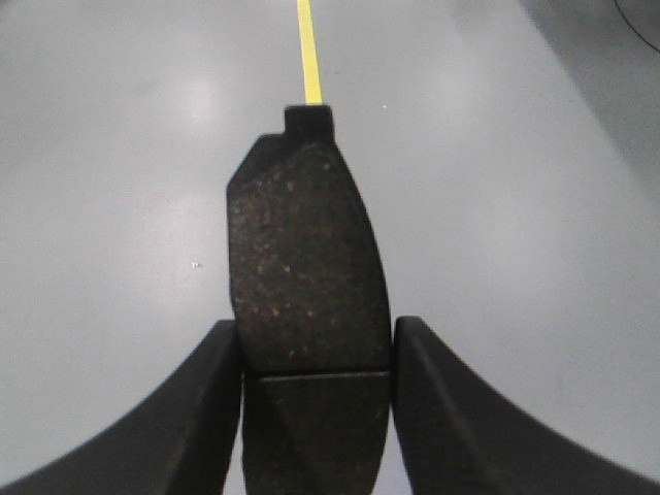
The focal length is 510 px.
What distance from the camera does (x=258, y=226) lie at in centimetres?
11.5

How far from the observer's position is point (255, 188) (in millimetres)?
117

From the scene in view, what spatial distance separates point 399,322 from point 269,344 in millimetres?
30

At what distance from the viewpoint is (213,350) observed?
101 mm

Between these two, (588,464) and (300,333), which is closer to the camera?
(588,464)

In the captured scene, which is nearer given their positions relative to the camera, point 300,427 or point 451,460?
point 451,460

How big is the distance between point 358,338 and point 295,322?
1.4 cm

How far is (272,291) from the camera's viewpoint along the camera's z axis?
0.367 ft

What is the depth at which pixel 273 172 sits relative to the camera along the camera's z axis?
0.379 feet

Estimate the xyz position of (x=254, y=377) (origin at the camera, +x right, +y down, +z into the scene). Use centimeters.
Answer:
(-1.4, 3.3, 11.0)

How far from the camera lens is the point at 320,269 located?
11.3 cm

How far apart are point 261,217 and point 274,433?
4.8 centimetres

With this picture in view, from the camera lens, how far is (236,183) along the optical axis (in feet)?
0.388

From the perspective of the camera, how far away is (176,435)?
0.240 feet

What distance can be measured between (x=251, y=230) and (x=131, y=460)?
0.057 meters

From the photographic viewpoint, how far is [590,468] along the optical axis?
63mm

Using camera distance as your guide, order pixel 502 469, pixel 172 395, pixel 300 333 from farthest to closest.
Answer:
pixel 300 333
pixel 172 395
pixel 502 469

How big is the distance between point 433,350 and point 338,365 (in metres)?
0.021

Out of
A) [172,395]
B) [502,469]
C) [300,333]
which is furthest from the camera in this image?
[300,333]

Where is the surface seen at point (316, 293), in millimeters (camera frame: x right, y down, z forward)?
(0, 15, 112)

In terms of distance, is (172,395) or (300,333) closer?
(172,395)

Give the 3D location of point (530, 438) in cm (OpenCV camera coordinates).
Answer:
(3.0, 3.0, 7.1)
